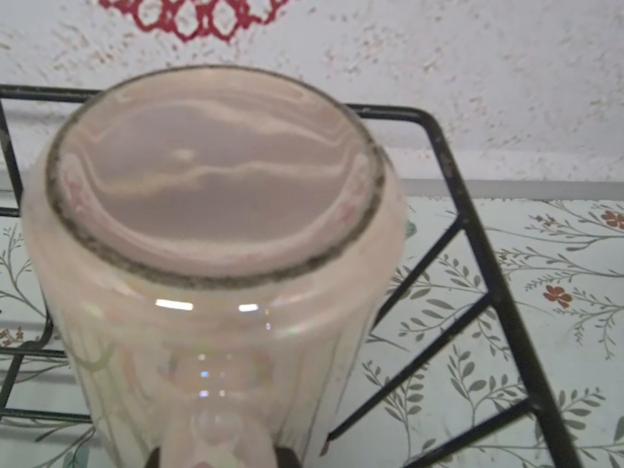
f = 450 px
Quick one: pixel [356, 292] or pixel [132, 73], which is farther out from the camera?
pixel [132, 73]
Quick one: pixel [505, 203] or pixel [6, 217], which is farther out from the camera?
pixel [505, 203]
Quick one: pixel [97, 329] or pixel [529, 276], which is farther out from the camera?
pixel [529, 276]
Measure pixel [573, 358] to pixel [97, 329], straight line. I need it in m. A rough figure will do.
0.27 m
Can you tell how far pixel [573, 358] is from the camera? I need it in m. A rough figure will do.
0.28 m
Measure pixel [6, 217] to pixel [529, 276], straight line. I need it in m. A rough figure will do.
0.33 m
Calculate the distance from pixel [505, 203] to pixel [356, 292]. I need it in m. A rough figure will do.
0.29 m
